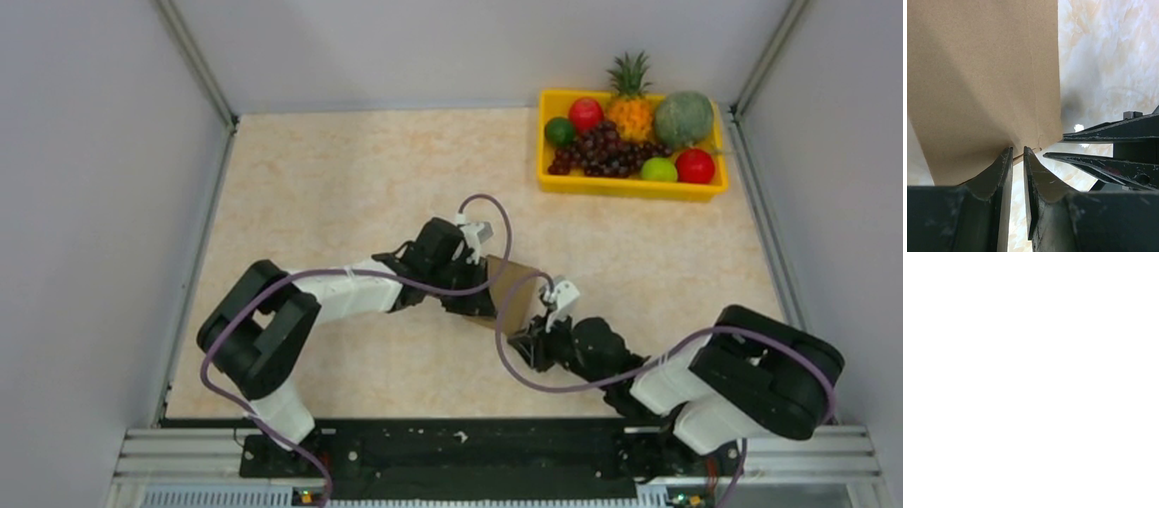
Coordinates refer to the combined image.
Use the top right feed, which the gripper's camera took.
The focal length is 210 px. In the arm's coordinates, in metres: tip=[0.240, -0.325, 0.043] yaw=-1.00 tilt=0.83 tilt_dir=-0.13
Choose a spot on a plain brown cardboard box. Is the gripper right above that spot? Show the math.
Plain brown cardboard box: at (977, 79)
Where the gripper would land: (1014, 151)
Offset right in the image ≈ -0.028 m
Offset up in the image ≈ 0.053 m
Image right, in the arm's axes = (cos(yaw), sin(yaw)) = (cos(-1.00), sin(-1.00)) = (0.540, -0.841)
Image up, in the arm's axes = (-sin(yaw), cos(yaw)) = (0.841, 0.540)
Move = offset right · image right + offset up · image up = -0.028 · (0.540, -0.841) + 0.053 · (0.841, 0.540) = (0.029, 0.052) m
Goal = tip + move = (0.240, -0.325) + (0.029, 0.052) = (0.269, -0.273) m
Length of the move = √(0.029² + 0.052²) = 0.060 m
Lined up (within 0.02 m)? 0.060 ≥ 0.02, so no
